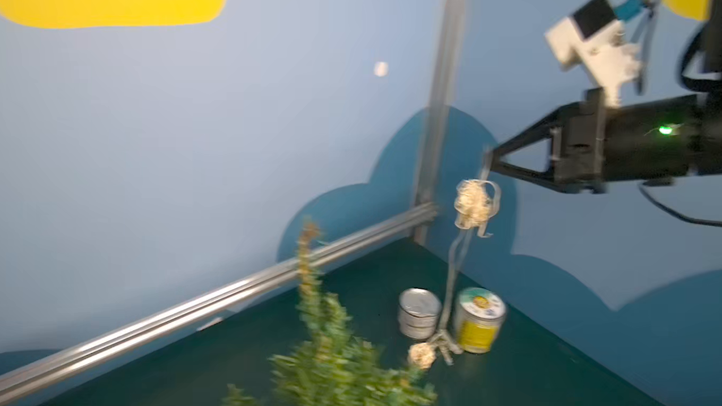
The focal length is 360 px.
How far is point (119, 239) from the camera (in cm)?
55.3
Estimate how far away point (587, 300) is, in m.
0.68
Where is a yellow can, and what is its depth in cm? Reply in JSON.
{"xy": [478, 316], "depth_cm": 63.0}
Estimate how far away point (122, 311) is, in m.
0.61
